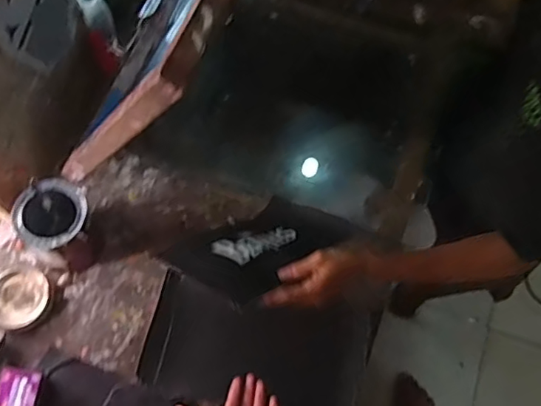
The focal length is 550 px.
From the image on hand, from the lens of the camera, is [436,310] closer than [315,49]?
No

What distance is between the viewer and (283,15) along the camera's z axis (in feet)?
3.942

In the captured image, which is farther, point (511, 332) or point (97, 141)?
point (511, 332)

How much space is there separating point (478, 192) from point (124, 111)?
0.834 metres

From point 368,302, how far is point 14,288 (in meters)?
0.587

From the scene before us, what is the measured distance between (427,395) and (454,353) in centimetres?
13.6

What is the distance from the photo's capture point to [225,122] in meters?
1.267

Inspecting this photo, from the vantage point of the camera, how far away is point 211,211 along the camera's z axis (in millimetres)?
995

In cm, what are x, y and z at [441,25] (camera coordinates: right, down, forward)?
(37.1, -38.5, 117.9)

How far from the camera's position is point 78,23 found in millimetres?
1031

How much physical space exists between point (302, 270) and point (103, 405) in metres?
0.385

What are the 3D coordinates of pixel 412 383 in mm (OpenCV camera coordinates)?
(377, 478, 1465)

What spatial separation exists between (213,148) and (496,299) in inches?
35.87

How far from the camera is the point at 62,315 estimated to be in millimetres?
903

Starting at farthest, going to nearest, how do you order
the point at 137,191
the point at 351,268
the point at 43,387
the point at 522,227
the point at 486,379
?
1. the point at 486,379
2. the point at 522,227
3. the point at 137,191
4. the point at 43,387
5. the point at 351,268

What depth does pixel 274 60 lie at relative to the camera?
1240mm

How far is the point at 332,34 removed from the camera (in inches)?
47.54

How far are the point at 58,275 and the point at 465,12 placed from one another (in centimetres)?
97.8

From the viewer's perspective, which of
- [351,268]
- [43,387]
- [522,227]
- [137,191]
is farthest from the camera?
[522,227]

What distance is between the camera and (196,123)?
1.258m

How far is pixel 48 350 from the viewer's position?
2.875ft

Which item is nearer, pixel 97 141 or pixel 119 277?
pixel 97 141

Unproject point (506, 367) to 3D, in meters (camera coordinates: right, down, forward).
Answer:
(0.644, 0.447, 1.509)
